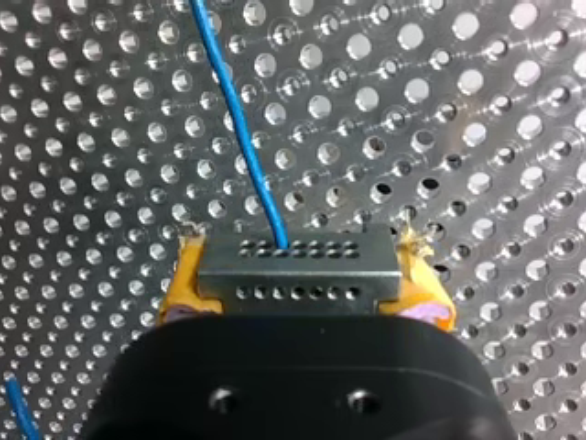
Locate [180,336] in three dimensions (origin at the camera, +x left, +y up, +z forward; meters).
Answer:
(0.017, -0.018, 0.084)

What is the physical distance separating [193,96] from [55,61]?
71 millimetres

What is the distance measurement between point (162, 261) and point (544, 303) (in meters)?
0.185

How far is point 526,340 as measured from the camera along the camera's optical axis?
0.804 ft

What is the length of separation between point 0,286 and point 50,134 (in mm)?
112

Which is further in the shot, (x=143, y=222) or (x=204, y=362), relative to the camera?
(x=143, y=222)

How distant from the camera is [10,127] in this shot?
0.282m

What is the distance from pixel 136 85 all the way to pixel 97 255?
4.04 inches

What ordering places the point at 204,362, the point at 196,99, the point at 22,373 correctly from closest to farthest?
the point at 204,362 → the point at 196,99 → the point at 22,373

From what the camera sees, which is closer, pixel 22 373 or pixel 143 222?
pixel 143 222

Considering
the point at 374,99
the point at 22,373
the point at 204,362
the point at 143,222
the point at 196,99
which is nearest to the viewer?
the point at 204,362

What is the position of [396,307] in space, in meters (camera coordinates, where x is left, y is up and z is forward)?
(-0.022, -0.019, 0.118)

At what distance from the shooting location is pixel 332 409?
71 mm

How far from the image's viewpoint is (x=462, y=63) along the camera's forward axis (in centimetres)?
20.9

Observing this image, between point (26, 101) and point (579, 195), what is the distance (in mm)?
255

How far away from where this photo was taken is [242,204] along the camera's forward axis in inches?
10.26

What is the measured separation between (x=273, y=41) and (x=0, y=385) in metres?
0.298

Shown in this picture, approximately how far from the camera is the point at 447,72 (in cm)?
21.2

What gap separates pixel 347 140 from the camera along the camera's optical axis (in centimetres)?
23.3

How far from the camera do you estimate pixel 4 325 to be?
1.126 feet

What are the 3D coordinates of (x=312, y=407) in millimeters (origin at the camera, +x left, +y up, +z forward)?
(-3, -24, 71)

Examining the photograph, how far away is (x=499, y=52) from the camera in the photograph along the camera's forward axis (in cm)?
20.4

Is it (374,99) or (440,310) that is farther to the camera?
(374,99)
